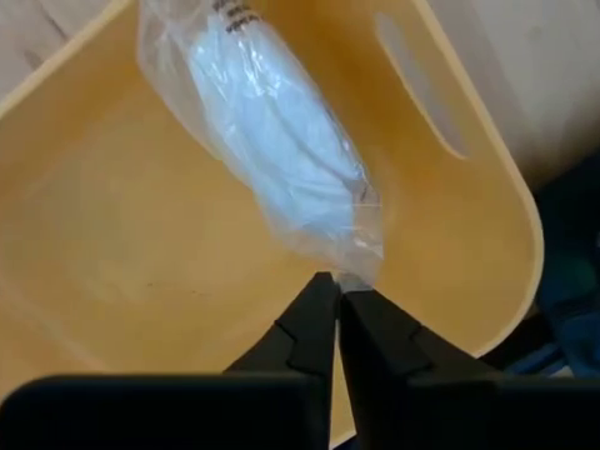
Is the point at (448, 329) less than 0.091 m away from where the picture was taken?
Nope.
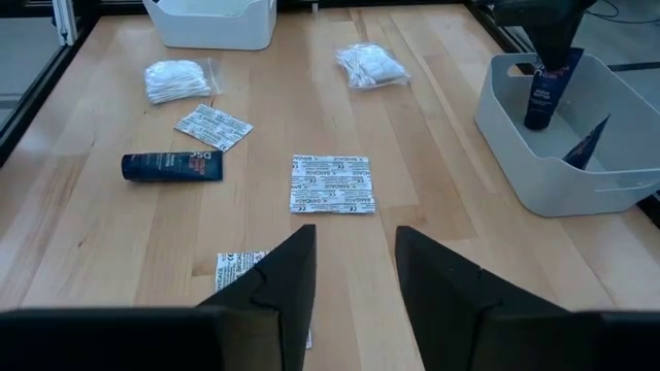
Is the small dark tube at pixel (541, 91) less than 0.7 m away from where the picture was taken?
Yep.
